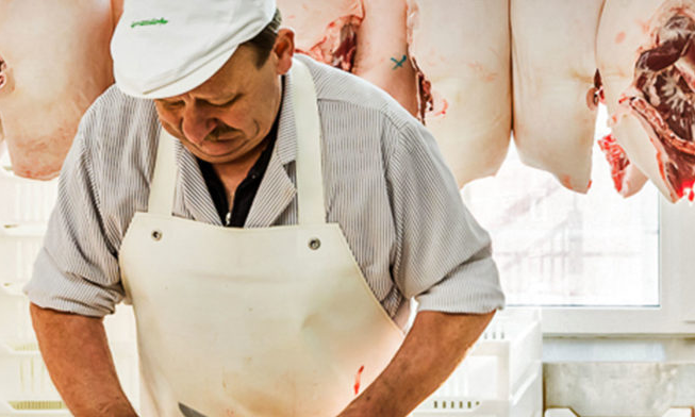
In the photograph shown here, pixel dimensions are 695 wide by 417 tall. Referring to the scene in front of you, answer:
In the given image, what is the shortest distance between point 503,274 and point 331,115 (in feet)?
7.72

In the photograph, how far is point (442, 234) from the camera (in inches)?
69.9

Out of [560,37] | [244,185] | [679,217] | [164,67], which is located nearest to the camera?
[164,67]

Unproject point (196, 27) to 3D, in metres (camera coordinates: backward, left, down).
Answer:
(-1.56, 0.19, -0.23)

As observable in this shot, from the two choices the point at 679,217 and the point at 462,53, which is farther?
the point at 679,217

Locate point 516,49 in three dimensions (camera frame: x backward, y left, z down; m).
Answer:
(-2.17, -0.30, -0.28)

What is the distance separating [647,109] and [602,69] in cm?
10

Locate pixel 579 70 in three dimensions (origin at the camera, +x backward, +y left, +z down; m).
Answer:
(-2.14, -0.40, -0.24)

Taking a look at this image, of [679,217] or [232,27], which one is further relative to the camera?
[679,217]

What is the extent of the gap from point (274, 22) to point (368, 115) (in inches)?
8.8

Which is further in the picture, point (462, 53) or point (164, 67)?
point (462, 53)

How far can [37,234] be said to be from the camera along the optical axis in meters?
3.35

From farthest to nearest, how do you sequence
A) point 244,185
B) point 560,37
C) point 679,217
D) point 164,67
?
1. point 679,217
2. point 560,37
3. point 244,185
4. point 164,67

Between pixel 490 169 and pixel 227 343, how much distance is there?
0.67 m

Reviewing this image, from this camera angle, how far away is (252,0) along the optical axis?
160 centimetres

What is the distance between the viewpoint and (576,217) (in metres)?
4.04

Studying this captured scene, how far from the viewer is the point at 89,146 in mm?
1844

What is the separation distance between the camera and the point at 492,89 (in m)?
2.16

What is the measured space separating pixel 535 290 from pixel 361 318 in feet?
7.57

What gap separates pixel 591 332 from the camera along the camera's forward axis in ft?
13.2

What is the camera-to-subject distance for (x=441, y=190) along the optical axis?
1.81 m

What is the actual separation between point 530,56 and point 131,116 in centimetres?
71

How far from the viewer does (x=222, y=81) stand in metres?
1.59
